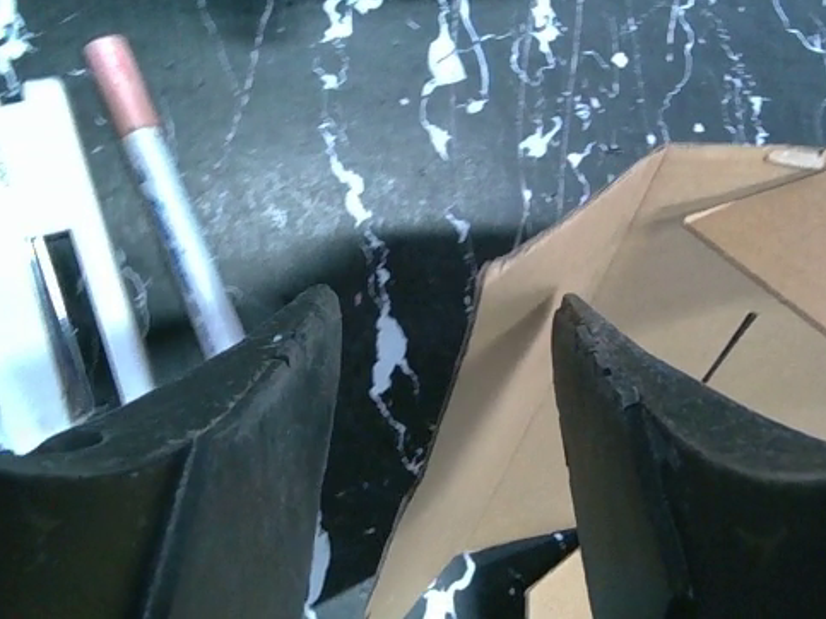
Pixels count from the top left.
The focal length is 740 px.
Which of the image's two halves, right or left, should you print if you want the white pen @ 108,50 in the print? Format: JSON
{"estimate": "left"}
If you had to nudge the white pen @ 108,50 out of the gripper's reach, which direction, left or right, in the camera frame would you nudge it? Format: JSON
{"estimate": "left"}
